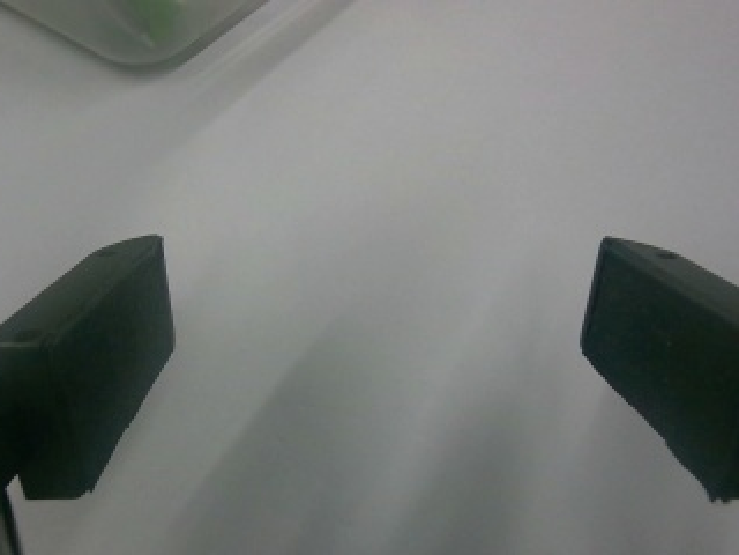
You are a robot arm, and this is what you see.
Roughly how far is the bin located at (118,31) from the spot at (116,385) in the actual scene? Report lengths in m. The distance is about 0.146 meters.
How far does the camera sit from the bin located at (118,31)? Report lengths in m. Somewhere near 0.169 meters.
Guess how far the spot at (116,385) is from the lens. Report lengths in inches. Looks like 3.0 inches.
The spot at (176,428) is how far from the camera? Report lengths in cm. Depth: 11.8 centimeters.
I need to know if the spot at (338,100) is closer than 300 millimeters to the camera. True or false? true
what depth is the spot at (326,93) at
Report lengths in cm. 18.2 centimeters, roughly.
